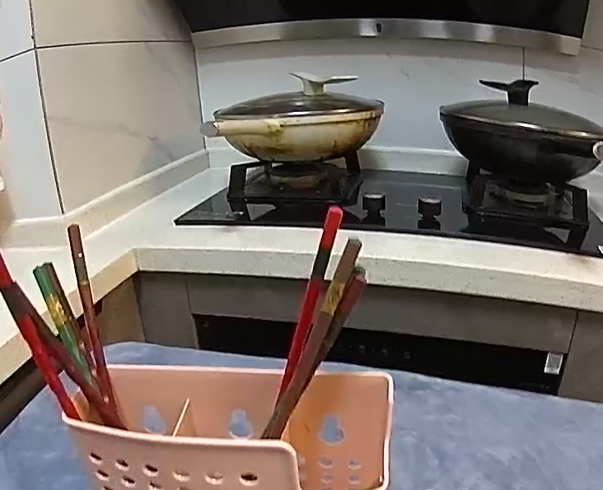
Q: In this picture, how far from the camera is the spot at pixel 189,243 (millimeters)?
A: 785 millimetres
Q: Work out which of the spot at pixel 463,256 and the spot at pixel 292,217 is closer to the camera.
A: the spot at pixel 463,256
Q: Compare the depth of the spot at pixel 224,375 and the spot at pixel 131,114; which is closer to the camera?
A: the spot at pixel 224,375
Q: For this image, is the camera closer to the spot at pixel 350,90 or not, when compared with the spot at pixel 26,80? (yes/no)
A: no
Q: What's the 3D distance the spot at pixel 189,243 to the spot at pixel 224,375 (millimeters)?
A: 510 millimetres
